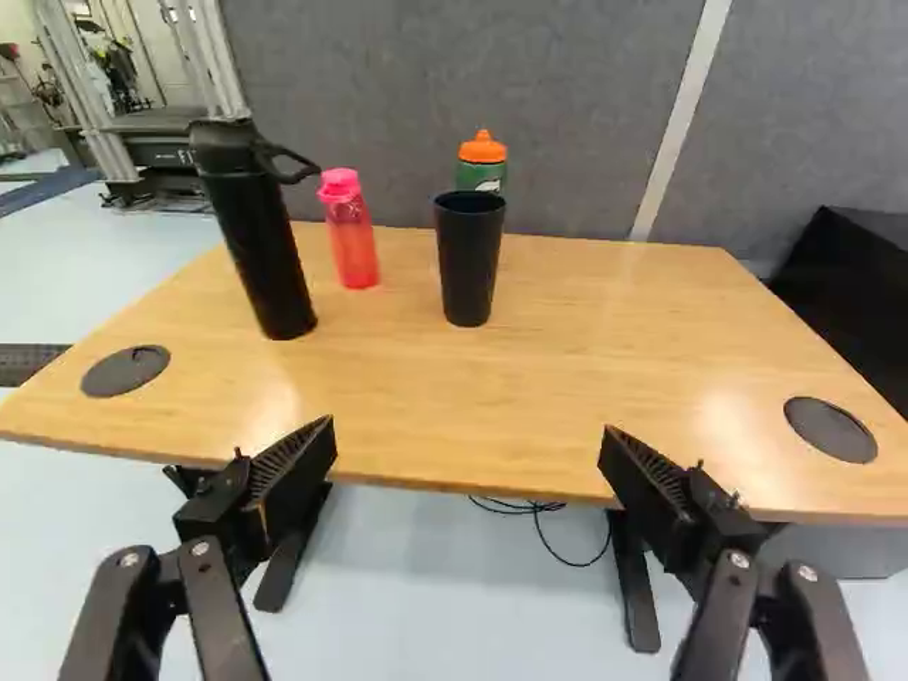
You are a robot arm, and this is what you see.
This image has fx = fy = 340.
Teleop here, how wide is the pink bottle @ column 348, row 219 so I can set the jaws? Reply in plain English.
The pink bottle @ column 348, row 219 is roughly 6.4 centimeters across.
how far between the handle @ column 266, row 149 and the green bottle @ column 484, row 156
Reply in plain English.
The handle @ column 266, row 149 and the green bottle @ column 484, row 156 sit about 27.7 centimeters from each other.
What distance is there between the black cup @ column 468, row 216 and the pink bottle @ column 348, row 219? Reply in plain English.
The vector from the black cup @ column 468, row 216 to the pink bottle @ column 348, row 219 has a length of 21.5 centimeters.
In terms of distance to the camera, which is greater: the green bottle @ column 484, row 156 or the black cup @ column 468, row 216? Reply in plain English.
Seen from the camera, of the green bottle @ column 484, row 156 and the black cup @ column 468, row 216 the further one is the green bottle.
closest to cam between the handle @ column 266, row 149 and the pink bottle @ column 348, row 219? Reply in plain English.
Out of the handle @ column 266, row 149 and the pink bottle @ column 348, row 219, closest to the camera is the handle.
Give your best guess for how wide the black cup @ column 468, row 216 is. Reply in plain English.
The black cup @ column 468, row 216 is roughly 7.5 centimeters across.
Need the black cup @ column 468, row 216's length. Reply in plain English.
Measured end to end, the black cup @ column 468, row 216 is approximately 17.8 centimeters.
